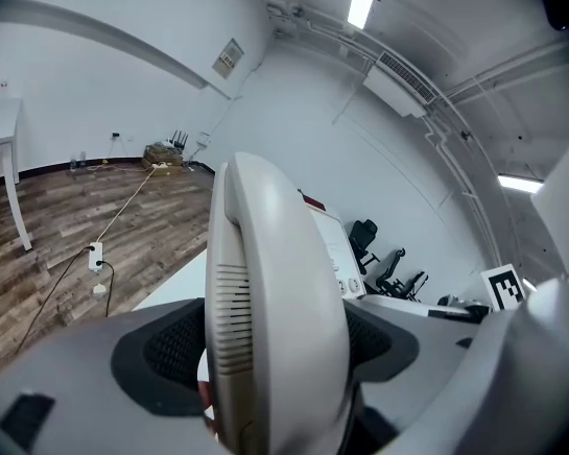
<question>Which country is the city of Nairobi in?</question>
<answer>Kenya.</answer>
<question>Please identify which of the surface at (371, 163) and the surface at (258, 231) is nearest the camera. Answer in a sentence.</question>
<answer>The surface at (258, 231) is nearer.</answer>
<question>closer to camera: the point at (273, 308) or the surface at (138, 149)? Answer in a sentence.</question>
<answer>The point at (273, 308) is the nearer one.</answer>
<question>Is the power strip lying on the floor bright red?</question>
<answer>No, it's white.</answer>
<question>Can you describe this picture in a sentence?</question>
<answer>A tilted wide-angle view of a white-walled room, with a large rounded off-white object with slots in its side close to the camera, and cords on the floor and black chairs in the background.</answer>
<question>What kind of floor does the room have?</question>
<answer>Brown wood-look planks.</answer>
